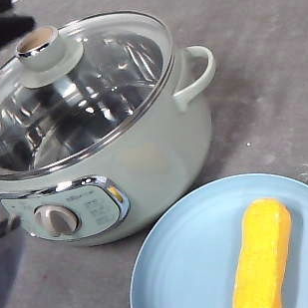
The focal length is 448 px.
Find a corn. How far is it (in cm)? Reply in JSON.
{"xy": [260, 275], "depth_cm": 35.2}
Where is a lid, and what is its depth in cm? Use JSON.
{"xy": [71, 93], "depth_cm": 52.7}
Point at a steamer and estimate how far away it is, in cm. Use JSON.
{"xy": [145, 152], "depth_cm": 40.0}
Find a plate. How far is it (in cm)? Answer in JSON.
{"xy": [175, 292], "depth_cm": 40.5}
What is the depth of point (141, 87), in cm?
53.2
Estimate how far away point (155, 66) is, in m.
0.49
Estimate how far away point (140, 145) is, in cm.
39.3
